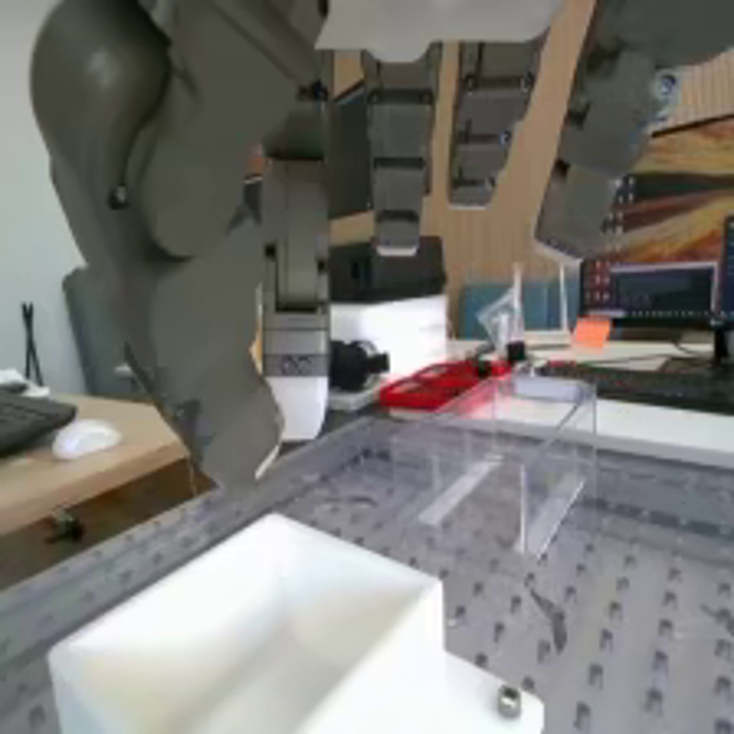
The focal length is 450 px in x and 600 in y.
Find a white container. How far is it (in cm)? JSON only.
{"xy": [283, 624], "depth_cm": 22.1}
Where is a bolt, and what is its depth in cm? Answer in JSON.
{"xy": [509, 699], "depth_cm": 19.9}
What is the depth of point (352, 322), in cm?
119.1
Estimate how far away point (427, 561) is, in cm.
30.6
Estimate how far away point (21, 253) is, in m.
2.808
